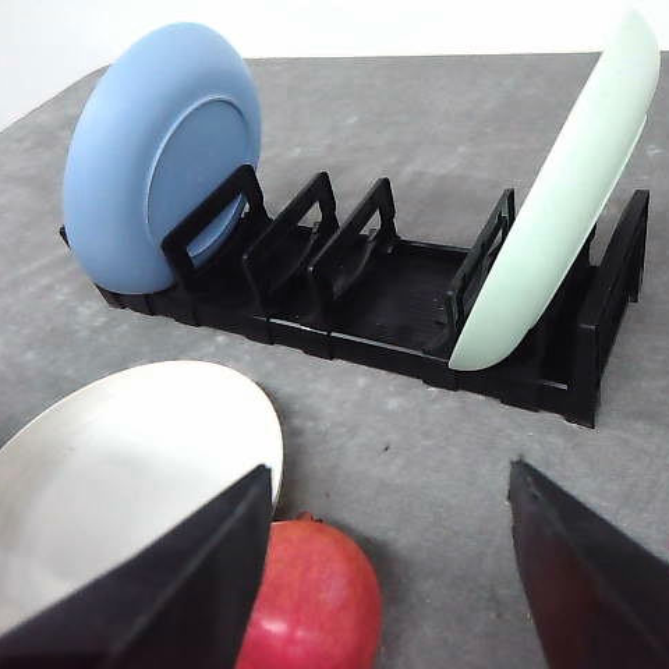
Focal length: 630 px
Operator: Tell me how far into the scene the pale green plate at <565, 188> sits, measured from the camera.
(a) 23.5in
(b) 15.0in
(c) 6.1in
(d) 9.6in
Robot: (d) 9.6in
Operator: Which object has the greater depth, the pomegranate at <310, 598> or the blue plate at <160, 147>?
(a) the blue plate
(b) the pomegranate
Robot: (a) the blue plate
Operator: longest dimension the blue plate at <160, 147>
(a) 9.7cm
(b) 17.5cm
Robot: (b) 17.5cm
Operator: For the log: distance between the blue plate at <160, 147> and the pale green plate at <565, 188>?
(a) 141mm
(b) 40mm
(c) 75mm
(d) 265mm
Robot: (d) 265mm
